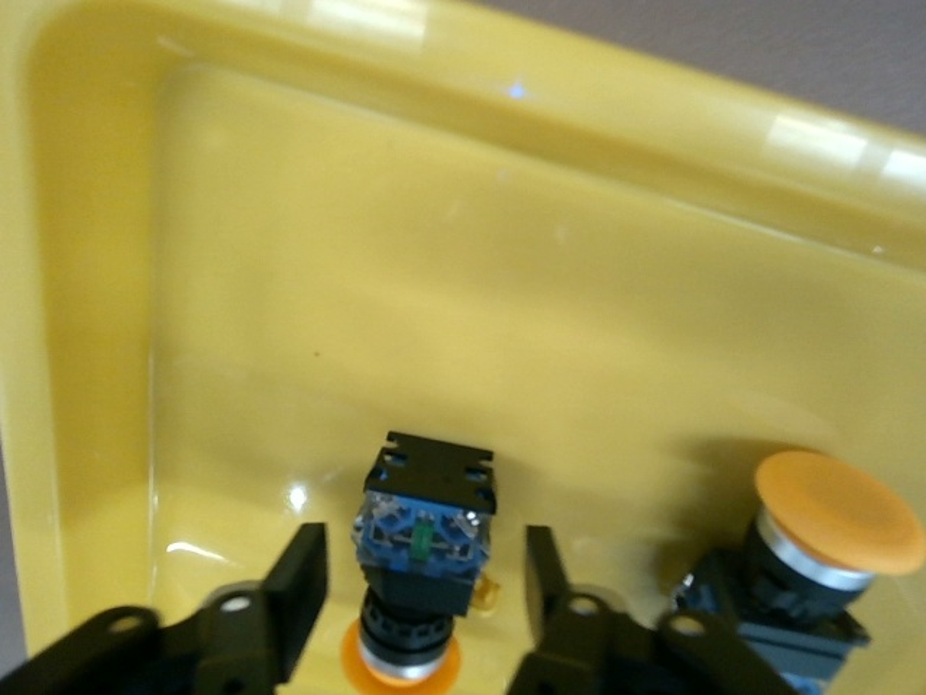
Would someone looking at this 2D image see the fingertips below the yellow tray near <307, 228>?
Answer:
Yes
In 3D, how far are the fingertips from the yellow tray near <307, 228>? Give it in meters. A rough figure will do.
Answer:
0.10 m
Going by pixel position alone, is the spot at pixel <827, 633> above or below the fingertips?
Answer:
Below
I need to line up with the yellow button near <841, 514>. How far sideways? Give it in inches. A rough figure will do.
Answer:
Right by 4 in
